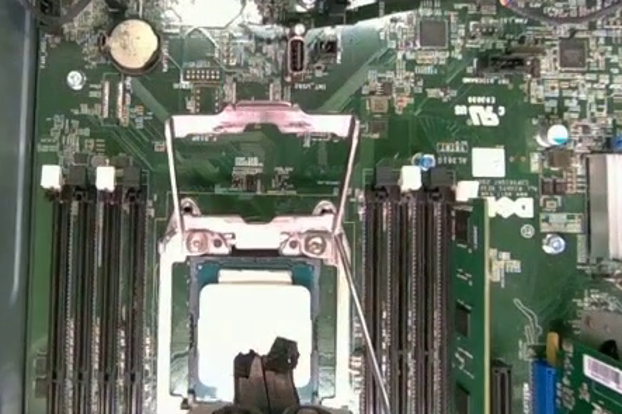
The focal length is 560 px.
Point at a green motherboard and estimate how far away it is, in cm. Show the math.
Position in the image: (336, 105)
Edges: (33, 216), (590, 231)
Apparent size = √((590 − 33)² + (231 − 216)²) = 557 px
Actual size ≈ 22.6 cm
Distance = focal length × actual size / apparent size = 560 × 22.6 / 557 = 22.7 cm
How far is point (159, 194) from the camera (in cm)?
22.6
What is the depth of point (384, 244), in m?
0.222
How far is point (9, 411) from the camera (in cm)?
21.4
